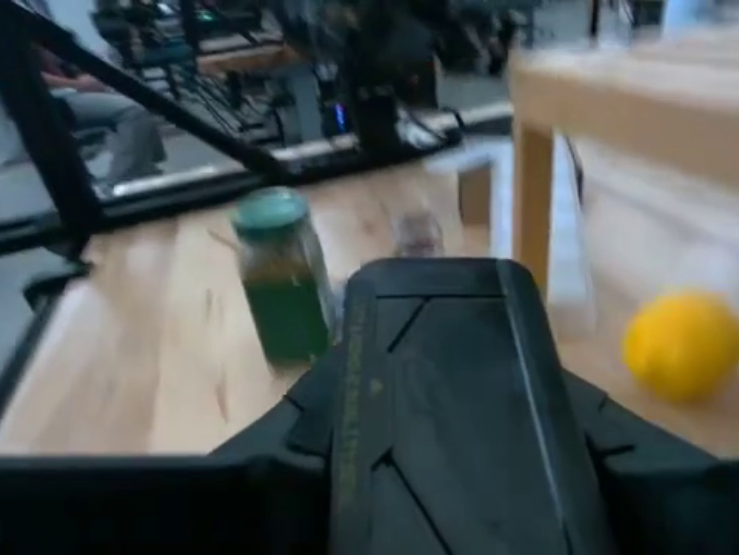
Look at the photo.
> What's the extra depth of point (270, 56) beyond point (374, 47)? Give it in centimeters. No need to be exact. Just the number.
167
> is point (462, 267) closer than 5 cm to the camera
no
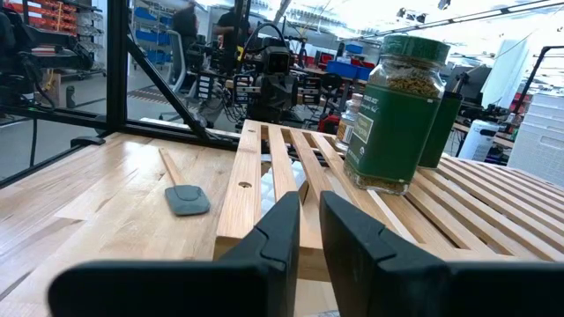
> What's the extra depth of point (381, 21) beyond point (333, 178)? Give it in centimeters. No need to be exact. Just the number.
463
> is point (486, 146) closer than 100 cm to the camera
no
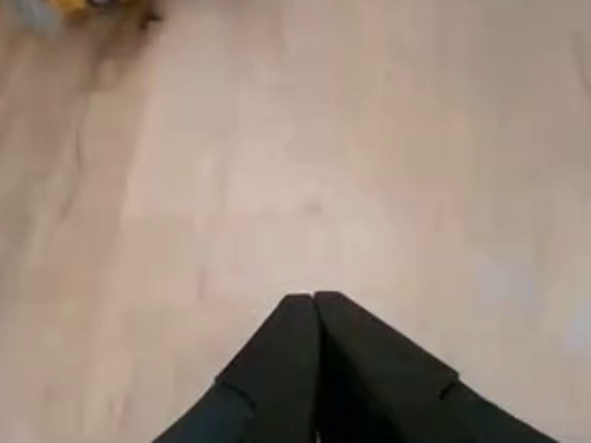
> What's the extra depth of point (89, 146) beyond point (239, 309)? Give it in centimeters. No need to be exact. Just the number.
2
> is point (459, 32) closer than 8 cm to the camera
no
